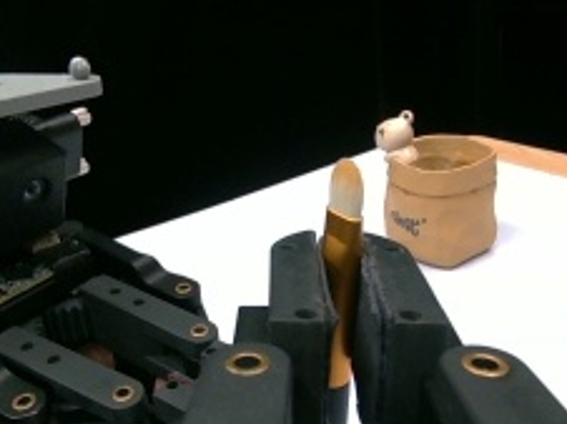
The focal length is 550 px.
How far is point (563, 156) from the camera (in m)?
0.591
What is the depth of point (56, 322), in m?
0.157
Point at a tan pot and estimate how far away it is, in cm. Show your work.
Pixel: (442, 186)
Edge pixels: (385, 201), (492, 201)
Apparent size = 492 - 385 = 107 px
Real size ≈ 7.6 cm
Depth = focal length * real size / apparent size = 550 * 7.6 / 107 = 39.1 cm
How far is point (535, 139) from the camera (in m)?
1.466
